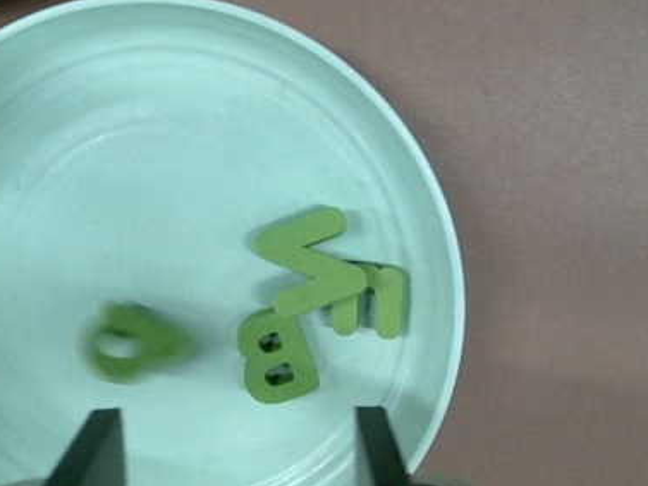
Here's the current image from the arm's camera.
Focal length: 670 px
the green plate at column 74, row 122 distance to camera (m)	0.221
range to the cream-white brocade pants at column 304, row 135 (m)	not in this picture
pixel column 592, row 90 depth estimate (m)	0.226
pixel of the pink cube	not visible
